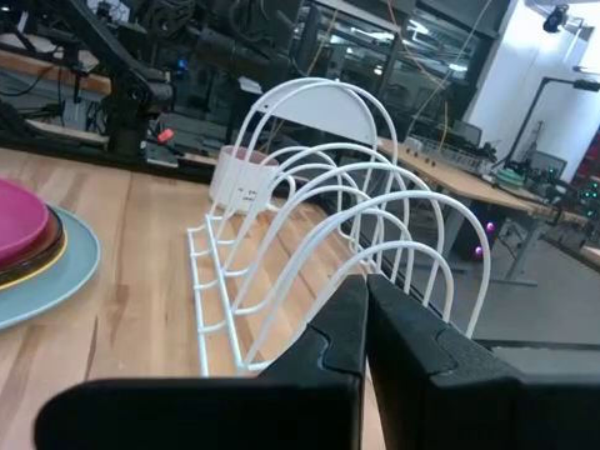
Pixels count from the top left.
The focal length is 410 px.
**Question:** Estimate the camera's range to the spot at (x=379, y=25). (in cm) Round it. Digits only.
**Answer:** 453

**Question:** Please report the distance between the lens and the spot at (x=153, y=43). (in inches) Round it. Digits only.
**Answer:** 25

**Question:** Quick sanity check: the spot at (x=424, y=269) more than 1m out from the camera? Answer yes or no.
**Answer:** yes

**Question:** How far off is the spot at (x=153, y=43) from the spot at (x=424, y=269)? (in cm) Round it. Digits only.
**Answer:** 268

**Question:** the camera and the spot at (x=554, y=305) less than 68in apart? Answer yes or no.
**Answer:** no

